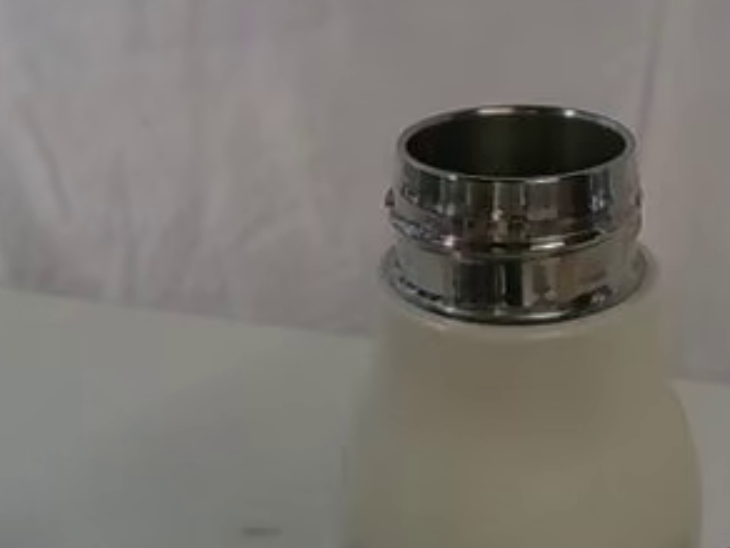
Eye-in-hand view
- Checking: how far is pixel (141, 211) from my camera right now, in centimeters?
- 67.0 cm
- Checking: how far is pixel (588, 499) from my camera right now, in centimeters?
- 14.9 cm
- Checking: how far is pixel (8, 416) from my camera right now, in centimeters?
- 51.9 cm
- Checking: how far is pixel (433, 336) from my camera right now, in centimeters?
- 14.9 cm
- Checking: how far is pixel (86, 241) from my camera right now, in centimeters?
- 69.9 cm
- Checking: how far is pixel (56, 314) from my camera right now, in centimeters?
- 61.7 cm
